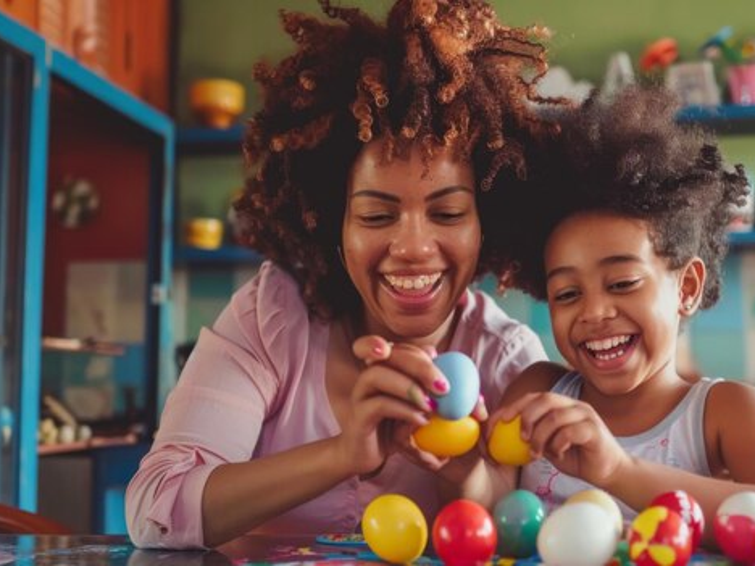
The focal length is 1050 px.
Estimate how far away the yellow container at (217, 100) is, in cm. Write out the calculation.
Endpoints: (189, 103), (246, 103)
Physical size ≈ 20.5 cm
Size in pixels = 246 - 189 = 57 px
Distance from the camera = focal length * physical size / size in pixels = 1050 * 20.5 / 57 = 377.6 cm
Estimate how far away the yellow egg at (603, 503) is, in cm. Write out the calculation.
Endpoints: (569, 496), (623, 530)
Physical size ≈ 5.2 cm
Size in pixels = sqrt((623 - 569)^2 + (530 - 496)^2) = 64 px
Distance from the camera = focal length * physical size / size in pixels = 1050 * 5.2 / 64 = 85.3 cm
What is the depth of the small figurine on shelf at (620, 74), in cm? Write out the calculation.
Endpoints: (618, 51), (617, 92)
Physical size ≈ 14.0 cm
Size in pixels = sqrt((618 - 617)^2 + (92 - 51)^2) = 41 px
Distance from the camera = focal length * physical size / size in pixels = 1050 * 14.0 / 41 = 358.5 cm
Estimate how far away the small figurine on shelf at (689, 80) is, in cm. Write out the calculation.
Endpoints: (664, 82), (717, 82)
Physical size ≈ 18.0 cm
Size in pixels = 717 - 664 = 53 px
Distance from the camera = focal length * physical size / size in pixels = 1050 * 18.0 / 53 = 356.6 cm
